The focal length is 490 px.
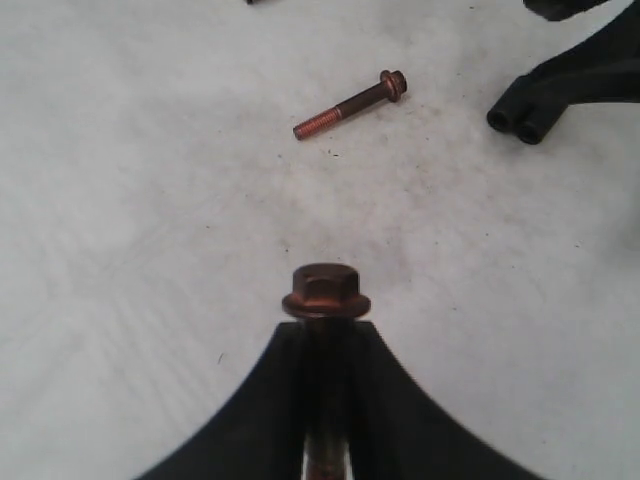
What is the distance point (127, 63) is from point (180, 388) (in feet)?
0.603

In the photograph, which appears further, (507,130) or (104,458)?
(507,130)

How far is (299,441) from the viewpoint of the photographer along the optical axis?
0.303 ft

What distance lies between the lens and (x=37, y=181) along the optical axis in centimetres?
26.5

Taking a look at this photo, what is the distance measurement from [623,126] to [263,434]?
318mm

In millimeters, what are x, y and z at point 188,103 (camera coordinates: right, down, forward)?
(-76, -66, 285)

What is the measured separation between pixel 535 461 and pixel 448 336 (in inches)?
2.86

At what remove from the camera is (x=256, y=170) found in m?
0.278

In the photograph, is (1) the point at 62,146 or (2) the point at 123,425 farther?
(1) the point at 62,146

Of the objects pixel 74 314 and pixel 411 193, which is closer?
pixel 74 314

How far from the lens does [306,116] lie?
0.290m

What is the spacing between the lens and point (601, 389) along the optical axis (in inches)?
10.34

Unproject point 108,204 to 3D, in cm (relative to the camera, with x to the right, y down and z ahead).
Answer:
(-11.3, -0.8, 26.5)

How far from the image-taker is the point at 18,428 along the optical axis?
232mm

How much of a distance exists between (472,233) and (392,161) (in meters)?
0.061

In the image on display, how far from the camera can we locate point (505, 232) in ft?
0.923

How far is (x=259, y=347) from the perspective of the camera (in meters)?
0.252

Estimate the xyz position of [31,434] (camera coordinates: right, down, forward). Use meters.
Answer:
(-0.135, 0.101, 0.232)

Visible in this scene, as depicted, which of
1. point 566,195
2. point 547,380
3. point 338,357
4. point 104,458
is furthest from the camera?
point 566,195

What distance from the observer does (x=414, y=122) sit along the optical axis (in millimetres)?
295

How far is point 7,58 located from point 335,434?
11.35 inches

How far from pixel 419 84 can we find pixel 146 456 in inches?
9.83

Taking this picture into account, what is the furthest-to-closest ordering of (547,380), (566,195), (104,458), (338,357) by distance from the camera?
(566,195) > (547,380) > (104,458) > (338,357)
